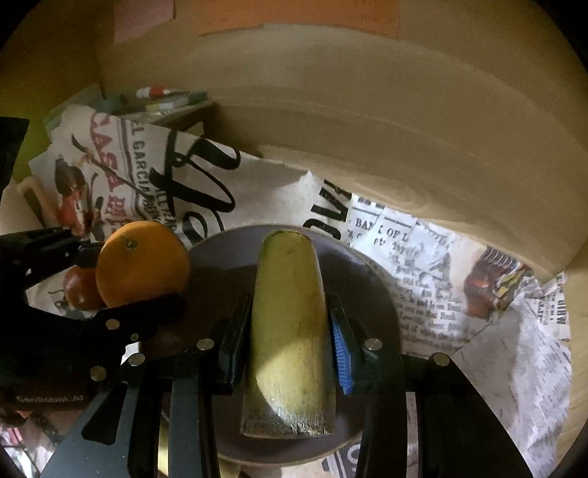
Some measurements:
Question: Which one is more in the foreground, the spot at (377, 360) or the spot at (198, 227)?
Answer: The spot at (377, 360) is closest.

Question: What distance separates the spot at (221, 87) from the camera, in cm? Roughly is fine.
Answer: 20 cm or so.

Question: What's the depth of the spot at (388, 80) in this frame, in cm? Roughly is fine.
Answer: 15 cm or so.

Question: If I'm looking through this camera, how far away is the spot at (448, 219), in cm? Roughly is fine.
Answer: 21 cm, roughly.

